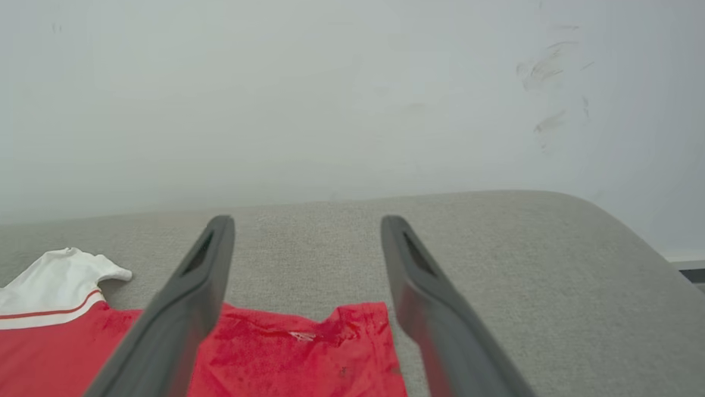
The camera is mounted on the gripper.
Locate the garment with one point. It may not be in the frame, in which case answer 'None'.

288,391

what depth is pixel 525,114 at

62.1 centimeters

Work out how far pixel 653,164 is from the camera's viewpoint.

67.3 centimeters

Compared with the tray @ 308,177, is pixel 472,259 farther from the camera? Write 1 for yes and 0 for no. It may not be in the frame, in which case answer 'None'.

None

